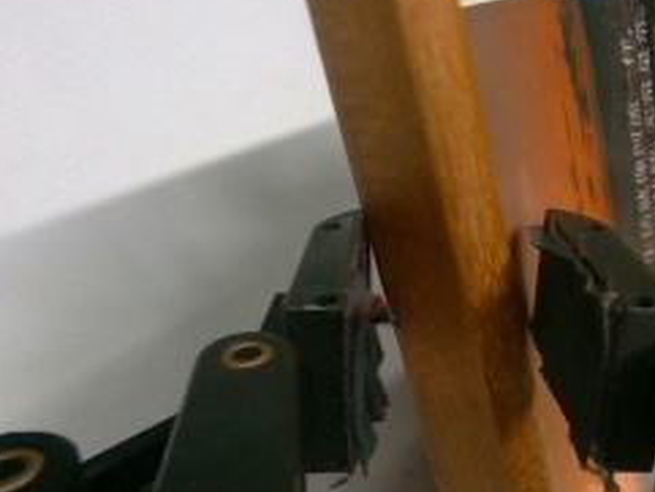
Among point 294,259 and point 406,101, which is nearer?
point 406,101

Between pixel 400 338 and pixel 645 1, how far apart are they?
11.0 cm

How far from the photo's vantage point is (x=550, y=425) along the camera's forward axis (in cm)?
10.2

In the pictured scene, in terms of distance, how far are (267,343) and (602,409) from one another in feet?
0.145

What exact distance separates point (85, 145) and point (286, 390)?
0.538ft

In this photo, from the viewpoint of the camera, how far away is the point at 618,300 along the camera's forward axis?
7.1 cm

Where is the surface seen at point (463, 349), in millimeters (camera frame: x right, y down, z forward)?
(22, 16, 91)

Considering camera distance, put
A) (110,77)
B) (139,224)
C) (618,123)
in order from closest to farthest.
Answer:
1. (618,123)
2. (139,224)
3. (110,77)

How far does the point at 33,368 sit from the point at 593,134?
0.146 metres

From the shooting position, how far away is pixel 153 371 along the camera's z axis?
165mm

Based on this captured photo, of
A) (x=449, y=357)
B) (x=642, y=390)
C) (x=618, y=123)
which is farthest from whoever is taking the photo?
(x=618, y=123)

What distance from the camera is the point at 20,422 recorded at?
0.150 m

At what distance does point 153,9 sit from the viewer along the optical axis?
10.06 inches

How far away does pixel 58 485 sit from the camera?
0.059 m

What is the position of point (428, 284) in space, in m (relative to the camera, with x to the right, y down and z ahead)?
(0.016, 0.006, 0.092)

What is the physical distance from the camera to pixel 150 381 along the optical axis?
0.534 feet

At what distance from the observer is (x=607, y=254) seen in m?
0.082

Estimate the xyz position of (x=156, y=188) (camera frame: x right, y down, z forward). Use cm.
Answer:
(-5.5, -1.9, 20.1)

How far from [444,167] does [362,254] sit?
19mm

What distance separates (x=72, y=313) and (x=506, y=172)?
0.125 m

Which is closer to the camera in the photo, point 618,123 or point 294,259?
point 618,123

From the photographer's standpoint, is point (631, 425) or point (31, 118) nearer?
point (631, 425)

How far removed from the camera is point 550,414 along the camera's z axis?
0.334ft
